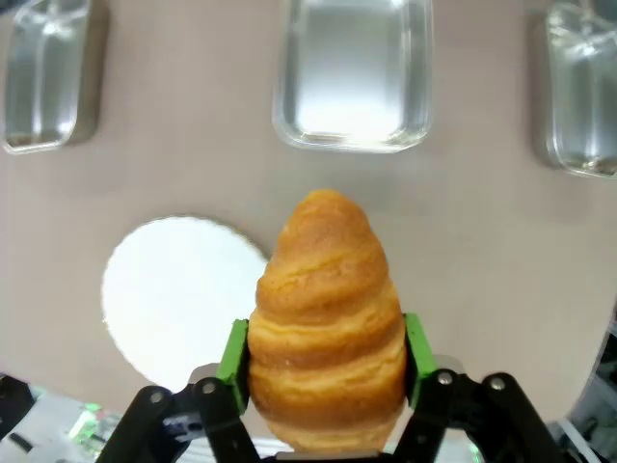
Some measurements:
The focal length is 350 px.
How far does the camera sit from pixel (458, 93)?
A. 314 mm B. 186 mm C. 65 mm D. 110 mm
A
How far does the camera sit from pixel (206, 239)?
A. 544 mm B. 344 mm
B
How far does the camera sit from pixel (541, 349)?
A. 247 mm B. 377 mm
B
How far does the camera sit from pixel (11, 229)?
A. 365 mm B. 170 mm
A
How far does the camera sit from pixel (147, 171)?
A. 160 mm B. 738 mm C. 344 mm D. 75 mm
C
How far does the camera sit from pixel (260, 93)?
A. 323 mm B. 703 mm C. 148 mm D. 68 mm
A
